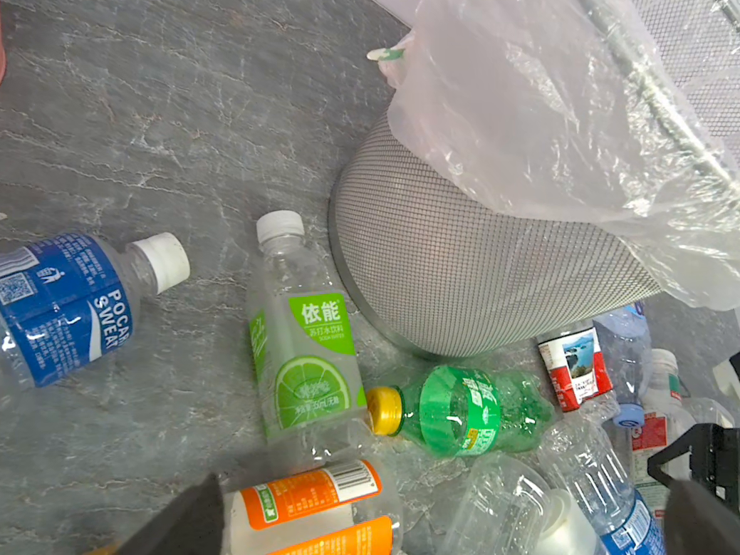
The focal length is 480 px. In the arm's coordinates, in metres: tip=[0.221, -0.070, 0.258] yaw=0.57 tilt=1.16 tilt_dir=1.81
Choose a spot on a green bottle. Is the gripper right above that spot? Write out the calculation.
Green bottle: at (467, 412)
Going straight down, the gripper lands at: (159, 552)
Offset right in the image ≈ 0.172 m
Offset up in the image ≈ 0.083 m
Image right, in the arm's axes = (cos(yaw), sin(yaw)) = (cos(0.57), sin(0.57)) = (0.842, 0.540)
Image up, in the arm's axes = (-sin(yaw), cos(yaw)) = (-0.540, 0.842)
Move = offset right × image right + offset up × image up = 0.172 × (0.842, 0.540) + 0.083 × (-0.540, 0.842) = (0.100, 0.163) m
Target = tip + move = (0.221, -0.070) + (0.100, 0.163) = (0.321, 0.093) m
Length of the move = √(0.100² + 0.163²) = 0.191 m
Lined up (within 0.02 m)? 0.191 ≥ 0.02, so no
